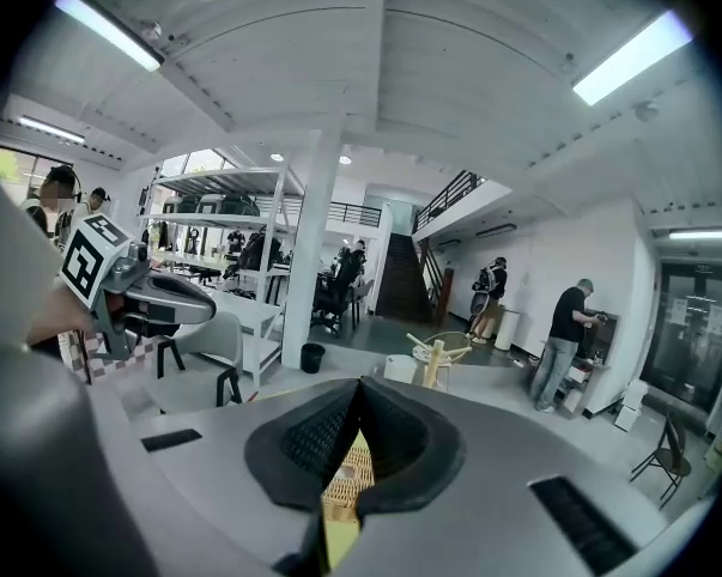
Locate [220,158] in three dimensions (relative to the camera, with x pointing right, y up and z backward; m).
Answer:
(-5.250, 4.856, -4.872)

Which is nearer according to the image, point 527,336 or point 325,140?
point 325,140

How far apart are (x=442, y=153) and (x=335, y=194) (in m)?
5.865

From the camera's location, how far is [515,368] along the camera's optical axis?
196.9cm

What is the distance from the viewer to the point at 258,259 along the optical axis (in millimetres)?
1290

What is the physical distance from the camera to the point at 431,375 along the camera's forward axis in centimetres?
37.7

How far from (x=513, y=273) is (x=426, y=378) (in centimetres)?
399.4

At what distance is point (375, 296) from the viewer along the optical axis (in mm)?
3673

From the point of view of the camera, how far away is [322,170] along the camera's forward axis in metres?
1.679

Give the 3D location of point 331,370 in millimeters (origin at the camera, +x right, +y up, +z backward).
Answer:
(-349, -955, -1985)

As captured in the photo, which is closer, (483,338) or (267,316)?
(267,316)

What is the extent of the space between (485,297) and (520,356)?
1.208 m

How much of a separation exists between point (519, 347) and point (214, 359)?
4.507 m

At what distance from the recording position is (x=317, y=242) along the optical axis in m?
1.807

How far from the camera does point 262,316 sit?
5.137ft

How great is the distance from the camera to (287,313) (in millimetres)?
1817

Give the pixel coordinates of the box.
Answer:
(350, 463)

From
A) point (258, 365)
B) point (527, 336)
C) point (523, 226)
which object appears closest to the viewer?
point (258, 365)
